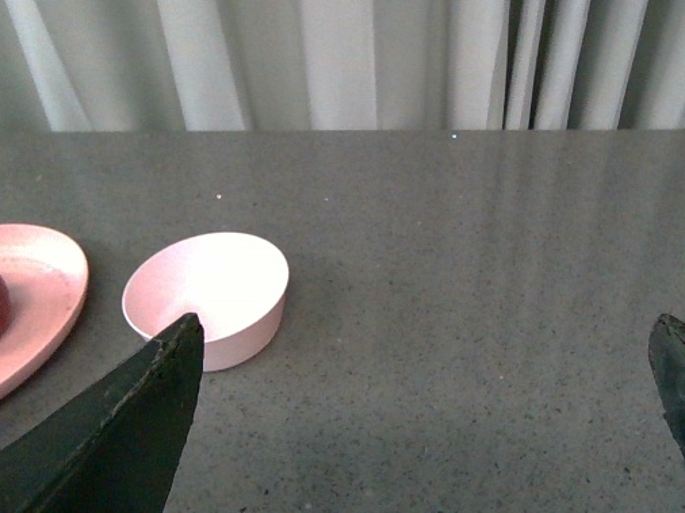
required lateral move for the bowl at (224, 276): left
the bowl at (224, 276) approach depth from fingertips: 287 mm
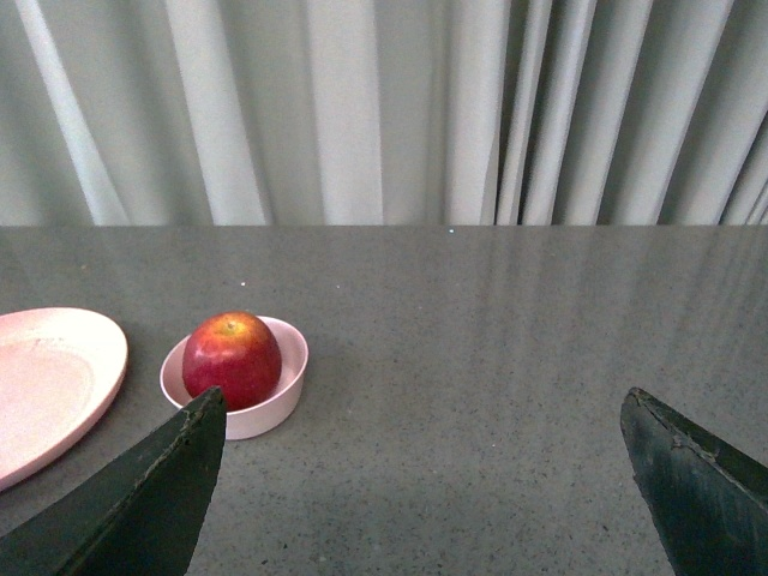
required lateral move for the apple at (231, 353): left
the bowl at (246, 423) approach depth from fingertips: 192 mm
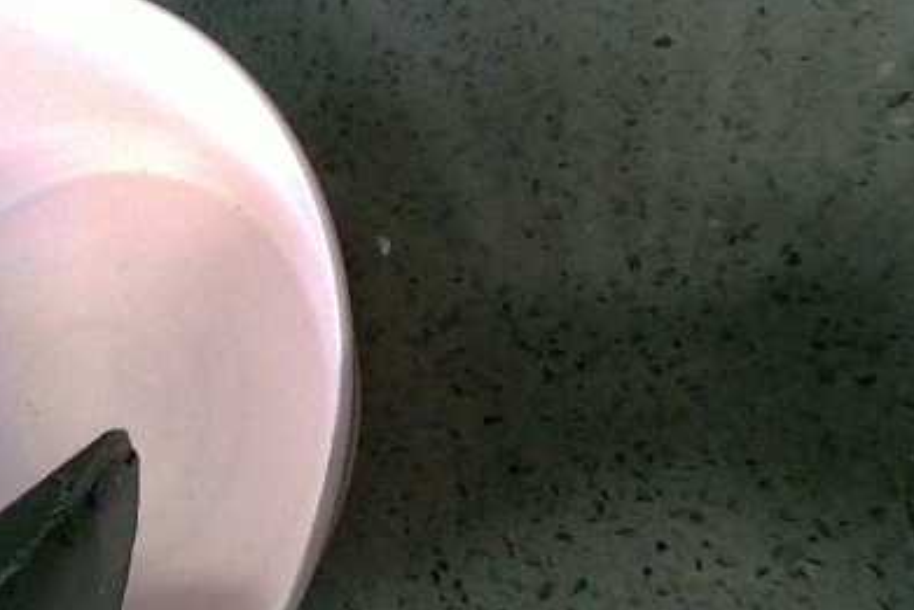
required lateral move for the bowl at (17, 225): left
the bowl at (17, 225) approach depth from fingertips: 69 mm
